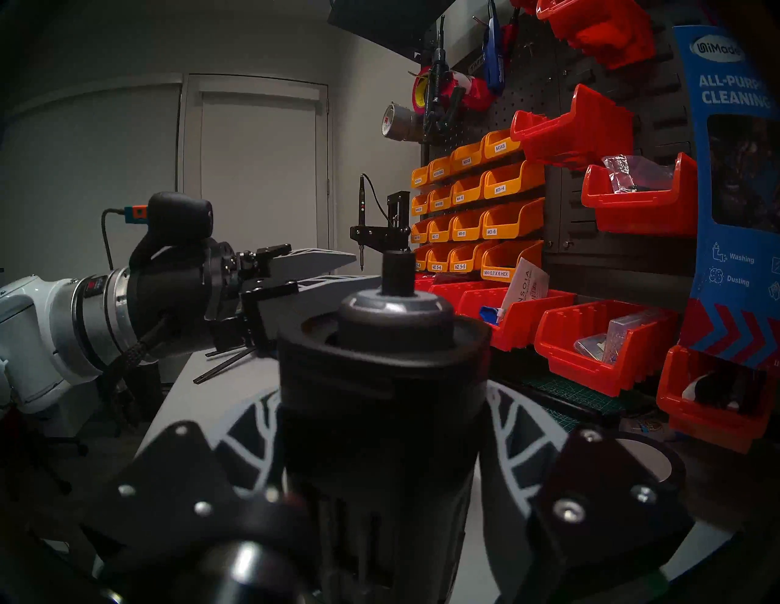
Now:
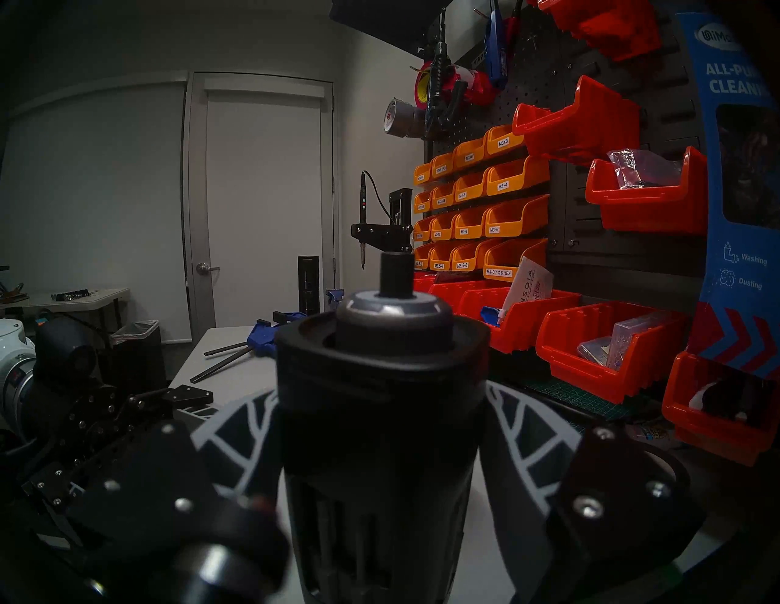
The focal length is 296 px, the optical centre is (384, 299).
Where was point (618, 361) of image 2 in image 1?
[613, 357]
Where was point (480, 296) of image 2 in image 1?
[478, 296]
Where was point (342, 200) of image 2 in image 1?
[337, 203]
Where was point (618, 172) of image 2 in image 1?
[612, 177]
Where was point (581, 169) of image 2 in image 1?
[576, 173]
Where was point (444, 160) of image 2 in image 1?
[442, 164]
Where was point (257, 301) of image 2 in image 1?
hidden
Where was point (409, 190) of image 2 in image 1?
[406, 193]
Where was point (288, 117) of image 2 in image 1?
[284, 120]
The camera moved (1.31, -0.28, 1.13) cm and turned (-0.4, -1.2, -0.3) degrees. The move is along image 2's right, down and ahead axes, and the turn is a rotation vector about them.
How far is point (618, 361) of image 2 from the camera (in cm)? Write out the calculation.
Same point in image 1: (613, 357)
Lens distortion: too large to triangulate
Depth by eye ≈ 25.8 cm
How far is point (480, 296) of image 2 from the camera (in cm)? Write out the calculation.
Same point in image 1: (478, 296)
Lens distortion: small
With the camera's turn undone = (478, 296) rotated by (0.4, 1.2, 0.3) degrees = (485, 294)
Shift in x = 485 − 480 = 5 px, too small to triangulate
Depth by eye ≈ 45.9 cm
